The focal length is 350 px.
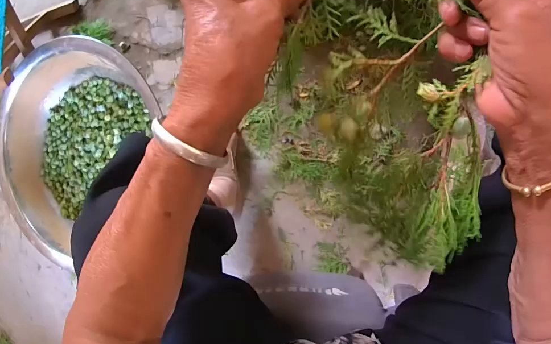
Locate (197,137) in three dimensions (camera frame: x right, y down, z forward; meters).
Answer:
(-0.044, -0.019, 0.195)

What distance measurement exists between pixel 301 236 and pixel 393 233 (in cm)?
39.5

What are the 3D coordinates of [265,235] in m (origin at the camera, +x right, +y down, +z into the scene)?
(-0.022, 0.131, 0.717)

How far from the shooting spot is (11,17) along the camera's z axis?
1.813 ft

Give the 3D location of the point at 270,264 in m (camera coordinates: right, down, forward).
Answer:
(-0.013, 0.197, 0.727)

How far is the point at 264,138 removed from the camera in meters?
0.68

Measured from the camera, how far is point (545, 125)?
142 millimetres

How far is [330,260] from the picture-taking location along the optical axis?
705 millimetres

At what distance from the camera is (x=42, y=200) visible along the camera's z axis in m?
0.69

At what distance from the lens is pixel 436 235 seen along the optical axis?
273 millimetres

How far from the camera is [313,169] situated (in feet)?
2.24

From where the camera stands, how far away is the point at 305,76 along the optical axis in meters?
0.66

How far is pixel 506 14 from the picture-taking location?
134 mm
